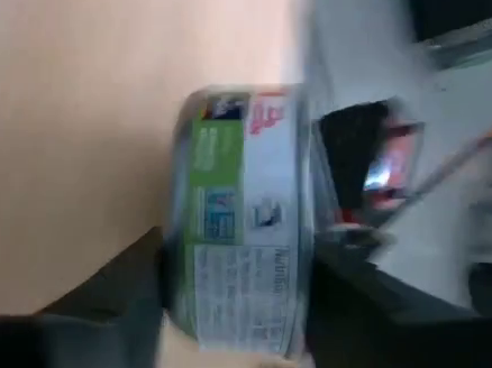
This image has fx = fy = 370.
- In the wrist camera, up or down from the end effector centerline, how far is the green-labelled can near <240, 218> (cm)? Use signs: + is up.
= +2
